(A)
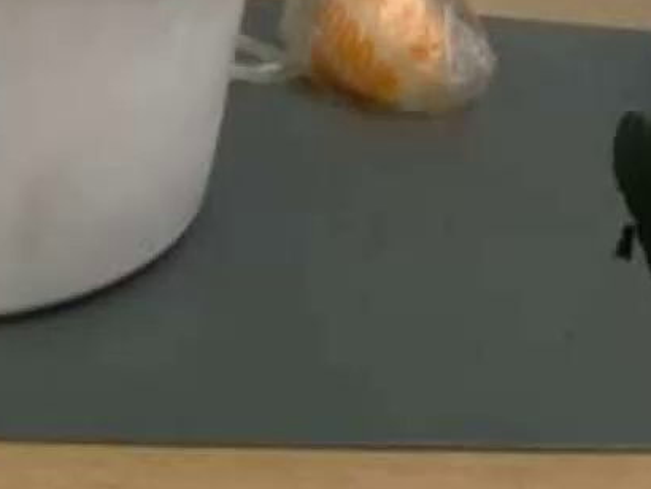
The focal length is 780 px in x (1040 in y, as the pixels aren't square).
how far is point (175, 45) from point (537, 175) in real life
225 mm.
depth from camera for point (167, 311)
263 mm.
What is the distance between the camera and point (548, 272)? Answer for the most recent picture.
326 mm.
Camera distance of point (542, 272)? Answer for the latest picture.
325 mm.
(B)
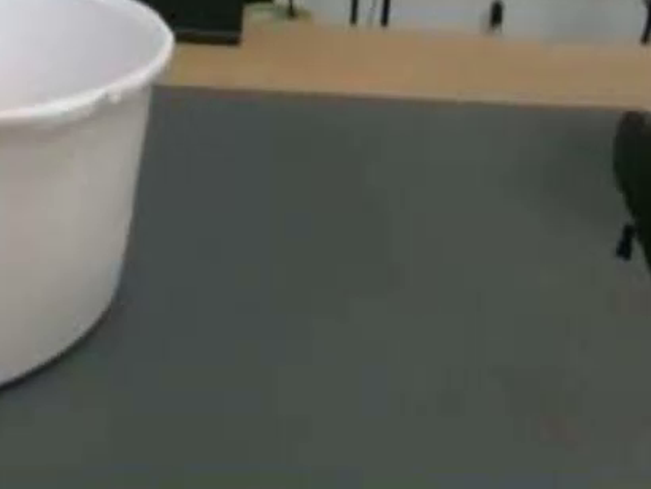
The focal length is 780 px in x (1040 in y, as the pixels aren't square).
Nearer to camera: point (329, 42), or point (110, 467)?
Point (110, 467).
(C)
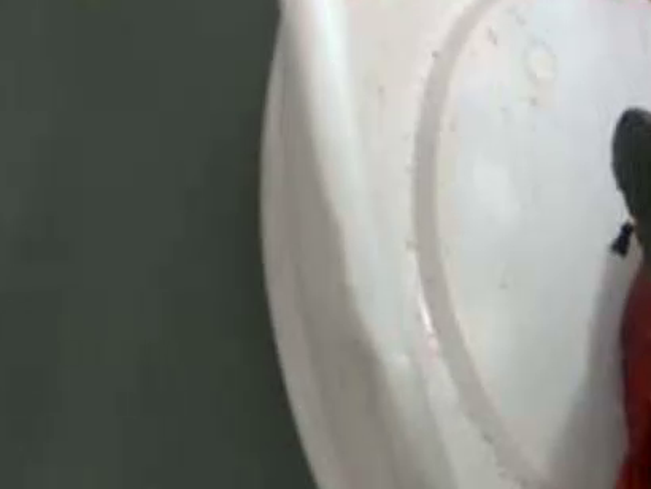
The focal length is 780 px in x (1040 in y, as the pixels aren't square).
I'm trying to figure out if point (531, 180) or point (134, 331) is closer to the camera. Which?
Point (134, 331).
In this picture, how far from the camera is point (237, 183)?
186 mm.
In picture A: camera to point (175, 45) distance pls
230 mm.
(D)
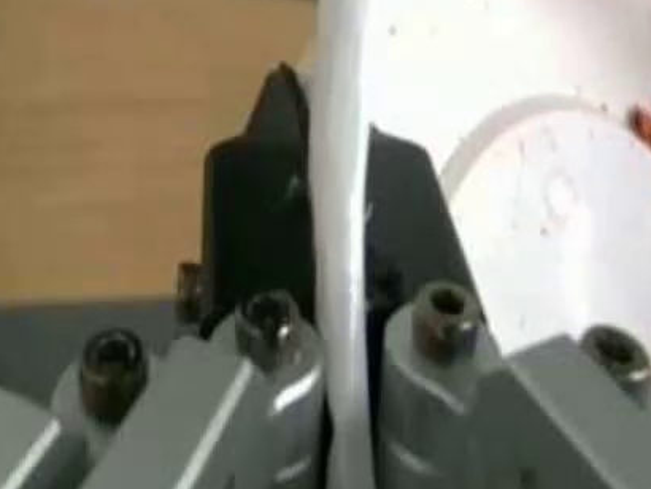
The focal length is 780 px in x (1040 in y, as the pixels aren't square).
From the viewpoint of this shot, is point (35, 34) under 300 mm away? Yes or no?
No.
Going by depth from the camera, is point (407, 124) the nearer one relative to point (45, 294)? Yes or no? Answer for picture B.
No.
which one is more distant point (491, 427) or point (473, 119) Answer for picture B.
Point (473, 119).
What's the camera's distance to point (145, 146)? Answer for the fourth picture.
572 mm.
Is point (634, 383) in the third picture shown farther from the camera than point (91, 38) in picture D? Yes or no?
No.
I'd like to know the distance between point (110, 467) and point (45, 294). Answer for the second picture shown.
55 mm.
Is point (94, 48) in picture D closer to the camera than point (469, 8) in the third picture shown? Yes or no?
No.
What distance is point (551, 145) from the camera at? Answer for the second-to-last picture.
206 mm.
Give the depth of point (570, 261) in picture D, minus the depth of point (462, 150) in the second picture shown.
-373 mm.
